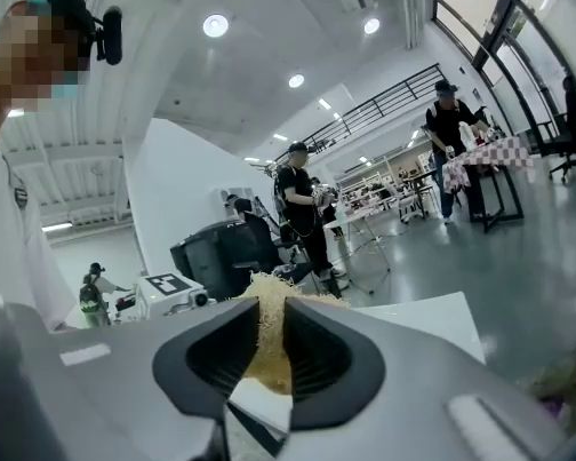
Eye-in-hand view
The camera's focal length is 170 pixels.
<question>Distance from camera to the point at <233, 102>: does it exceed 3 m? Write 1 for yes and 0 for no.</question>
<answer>1</answer>
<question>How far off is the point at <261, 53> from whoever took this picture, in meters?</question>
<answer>3.54</answer>
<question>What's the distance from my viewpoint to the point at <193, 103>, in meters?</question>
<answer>4.49</answer>
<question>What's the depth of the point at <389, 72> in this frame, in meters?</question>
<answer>4.01</answer>
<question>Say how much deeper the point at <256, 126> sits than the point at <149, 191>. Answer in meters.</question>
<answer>5.10</answer>
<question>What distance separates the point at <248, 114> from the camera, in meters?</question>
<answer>5.97</answer>
